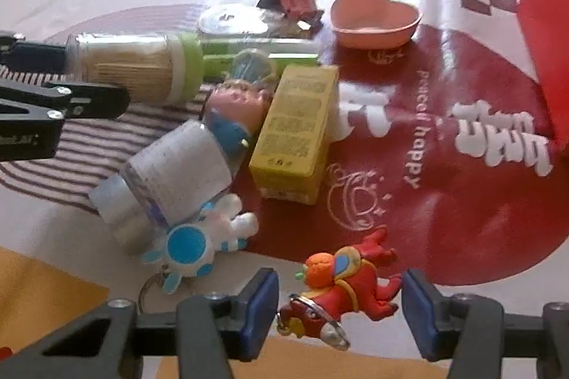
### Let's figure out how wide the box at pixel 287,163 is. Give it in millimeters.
33 mm

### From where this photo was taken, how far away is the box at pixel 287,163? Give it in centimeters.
20.4 cm

